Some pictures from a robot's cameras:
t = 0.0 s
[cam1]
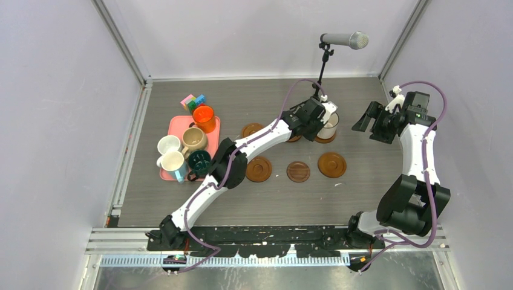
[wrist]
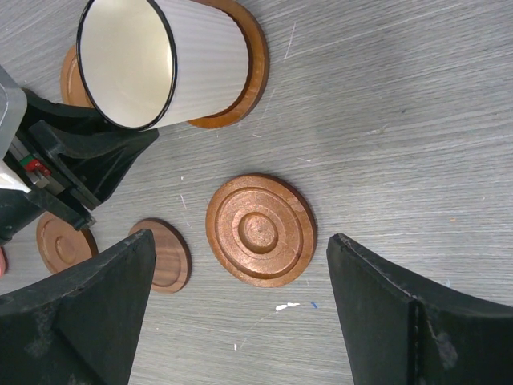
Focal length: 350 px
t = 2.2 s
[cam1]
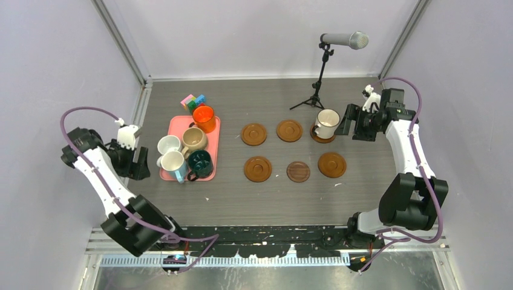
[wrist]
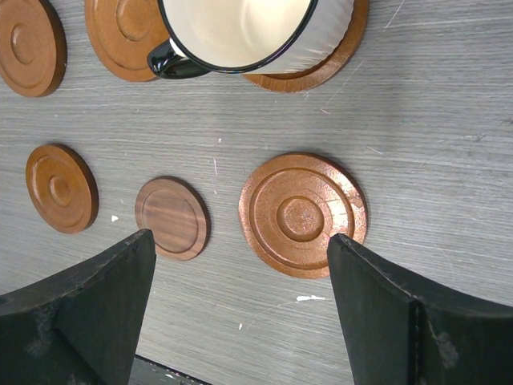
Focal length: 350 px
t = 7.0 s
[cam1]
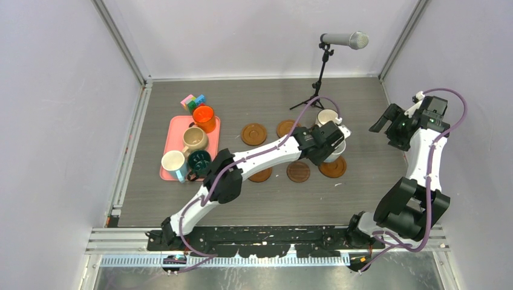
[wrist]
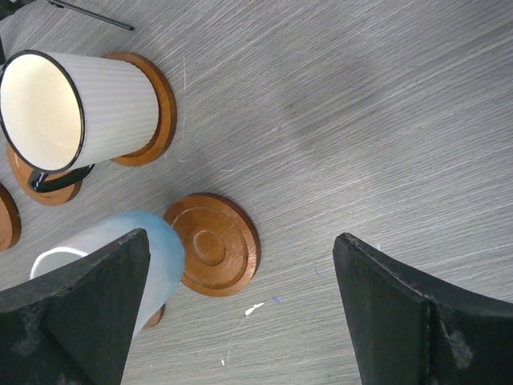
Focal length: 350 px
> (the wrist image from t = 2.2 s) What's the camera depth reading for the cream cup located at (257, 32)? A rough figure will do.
258 mm
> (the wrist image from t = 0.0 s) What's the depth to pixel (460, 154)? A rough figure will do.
248 mm
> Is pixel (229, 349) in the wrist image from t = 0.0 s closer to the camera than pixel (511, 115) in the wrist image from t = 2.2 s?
No
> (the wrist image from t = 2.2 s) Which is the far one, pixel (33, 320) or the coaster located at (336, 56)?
The coaster located at (336, 56)
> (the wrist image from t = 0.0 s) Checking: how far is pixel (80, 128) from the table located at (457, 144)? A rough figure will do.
269 mm
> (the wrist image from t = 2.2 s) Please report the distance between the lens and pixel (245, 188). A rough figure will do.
302 mm
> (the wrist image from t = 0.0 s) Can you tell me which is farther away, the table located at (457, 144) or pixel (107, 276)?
The table located at (457, 144)
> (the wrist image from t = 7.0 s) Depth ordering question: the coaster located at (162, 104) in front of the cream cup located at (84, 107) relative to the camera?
No
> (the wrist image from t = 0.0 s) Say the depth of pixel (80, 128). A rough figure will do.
245 mm
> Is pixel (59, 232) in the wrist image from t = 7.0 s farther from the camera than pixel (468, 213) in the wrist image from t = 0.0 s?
Yes
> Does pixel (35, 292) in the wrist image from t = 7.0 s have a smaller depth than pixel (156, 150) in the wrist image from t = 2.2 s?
Yes
